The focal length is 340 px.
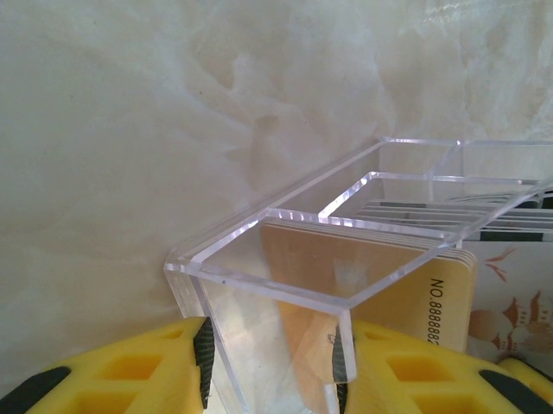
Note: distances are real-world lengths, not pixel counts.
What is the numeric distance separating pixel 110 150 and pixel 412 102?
12.1 cm

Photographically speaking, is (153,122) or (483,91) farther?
(483,91)

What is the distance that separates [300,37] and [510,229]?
7.6 cm

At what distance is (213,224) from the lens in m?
0.10

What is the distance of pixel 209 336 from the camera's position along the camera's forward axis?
8.8 centimetres

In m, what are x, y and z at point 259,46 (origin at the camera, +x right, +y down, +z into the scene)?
(-0.003, -0.043, 0.089)

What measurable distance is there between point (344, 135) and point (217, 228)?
57 mm

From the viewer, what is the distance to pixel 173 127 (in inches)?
3.18

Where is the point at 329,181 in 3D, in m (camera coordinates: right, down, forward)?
(0.021, -0.010, 0.122)

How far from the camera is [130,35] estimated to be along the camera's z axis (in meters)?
0.07

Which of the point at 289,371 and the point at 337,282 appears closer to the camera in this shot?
the point at 337,282

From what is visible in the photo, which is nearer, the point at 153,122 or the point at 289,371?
the point at 153,122

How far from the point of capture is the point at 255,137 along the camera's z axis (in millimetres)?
96

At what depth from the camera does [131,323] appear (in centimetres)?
8.8

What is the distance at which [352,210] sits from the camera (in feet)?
0.43

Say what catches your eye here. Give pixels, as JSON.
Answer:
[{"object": "clear plastic case", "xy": [286, 260]}]

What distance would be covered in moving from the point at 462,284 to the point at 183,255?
69 millimetres

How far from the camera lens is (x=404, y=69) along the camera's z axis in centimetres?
13.2
